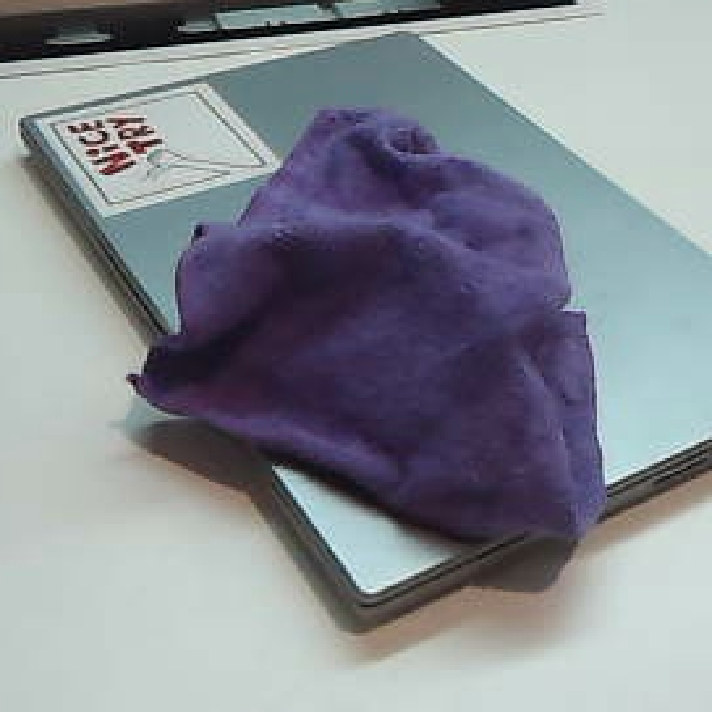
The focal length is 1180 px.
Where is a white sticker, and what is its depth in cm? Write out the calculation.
Location: (158, 147)
Edge pixels: (72, 166), (245, 123)
Apparent size = sqrt((245 - 72)^2 + (166 - 123)^2) = 178 px
Physical size ≈ 8.7 cm
Depth = focal length * physical size / apparent size = 1180 * 8.7 / 178 = 57.7 cm
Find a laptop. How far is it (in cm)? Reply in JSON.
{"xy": [710, 373], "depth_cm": 45.7}
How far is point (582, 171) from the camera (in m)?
0.568
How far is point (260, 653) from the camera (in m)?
0.372
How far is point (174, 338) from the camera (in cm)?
42.5
